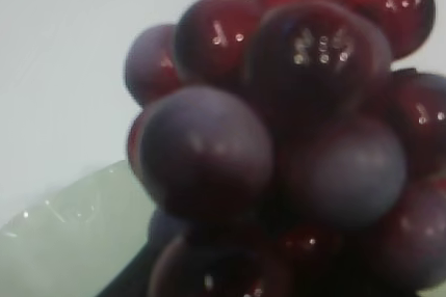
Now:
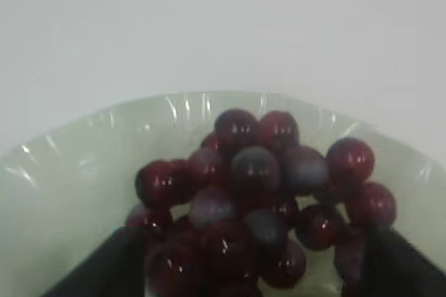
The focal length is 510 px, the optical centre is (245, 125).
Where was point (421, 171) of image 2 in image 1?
hidden
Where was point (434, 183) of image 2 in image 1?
hidden
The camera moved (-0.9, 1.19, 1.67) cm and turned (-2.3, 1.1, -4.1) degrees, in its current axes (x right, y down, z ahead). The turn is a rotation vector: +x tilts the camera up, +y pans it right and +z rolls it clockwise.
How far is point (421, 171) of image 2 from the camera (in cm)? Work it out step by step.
In image 1: hidden, so can't triangulate
Depth ≈ 20.8 cm
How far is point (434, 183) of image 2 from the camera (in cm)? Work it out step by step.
In image 1: hidden, so can't triangulate
Depth ≈ 20.6 cm
